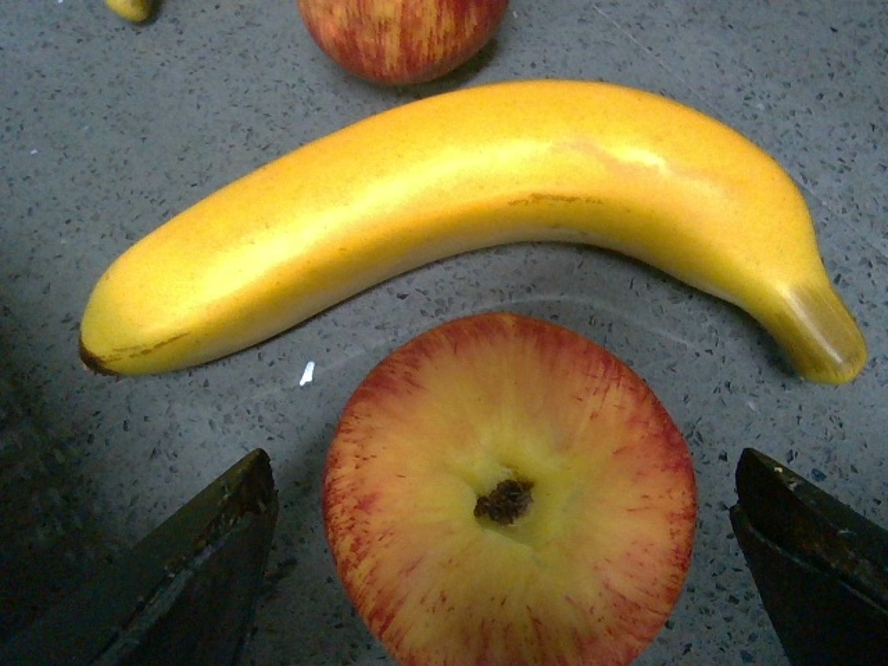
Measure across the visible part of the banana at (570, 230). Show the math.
Real span ≈ 15.6 cm
Edges: (162, 225), (813, 233)
Span in the image = √((813 − 162)² + (233 − 225)²) = 651 px
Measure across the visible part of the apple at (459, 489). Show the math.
Real span ≈ 5.9 cm
Edges: (323, 489), (695, 489)
Span in the image = 695 − 323 = 372 px
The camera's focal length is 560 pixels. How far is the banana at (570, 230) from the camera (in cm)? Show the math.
Depth = focal length × real span ÷ span in the image = 560 × 15.6 ÷ 651 = 13.4 cm
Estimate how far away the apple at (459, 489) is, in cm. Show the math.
Depth = focal length × real span ÷ span in the image = 560 × 5.9 ÷ 372 = 8.9 cm
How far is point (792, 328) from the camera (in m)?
0.126
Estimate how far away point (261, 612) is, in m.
0.132
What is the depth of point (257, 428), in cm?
14.8
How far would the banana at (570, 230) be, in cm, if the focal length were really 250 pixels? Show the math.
Depth = focal length × real span ÷ span in the image = 250 × 15.6 ÷ 651 = 6.0 cm
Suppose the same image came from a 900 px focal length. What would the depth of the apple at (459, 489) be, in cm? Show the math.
Depth = focal length × real span ÷ span in the image = 900 × 5.9 ÷ 372 = 14.3 cm
